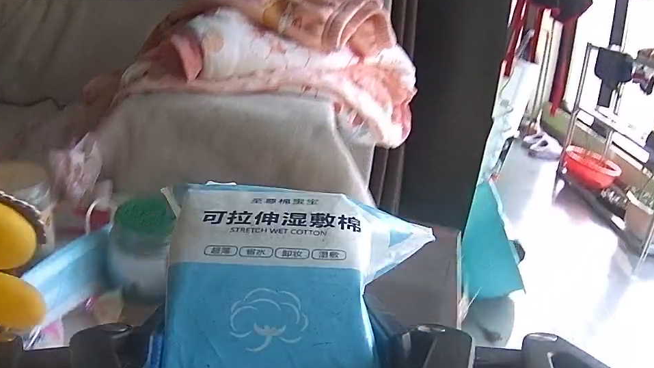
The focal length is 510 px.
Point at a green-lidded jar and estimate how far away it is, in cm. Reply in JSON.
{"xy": [141, 230], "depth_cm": 38.8}
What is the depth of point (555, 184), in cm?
238.4
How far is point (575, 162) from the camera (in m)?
2.303
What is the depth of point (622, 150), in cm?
234.0
